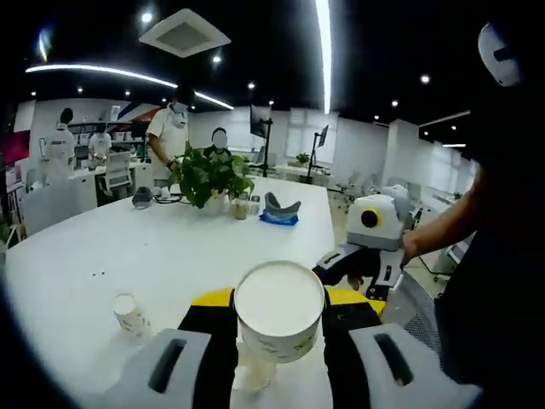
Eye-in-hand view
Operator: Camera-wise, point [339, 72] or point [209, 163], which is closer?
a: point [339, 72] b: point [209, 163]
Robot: b
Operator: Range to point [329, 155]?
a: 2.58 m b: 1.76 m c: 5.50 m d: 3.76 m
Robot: c
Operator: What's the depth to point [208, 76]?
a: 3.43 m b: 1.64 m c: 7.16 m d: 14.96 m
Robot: a
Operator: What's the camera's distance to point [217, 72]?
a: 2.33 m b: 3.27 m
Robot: b
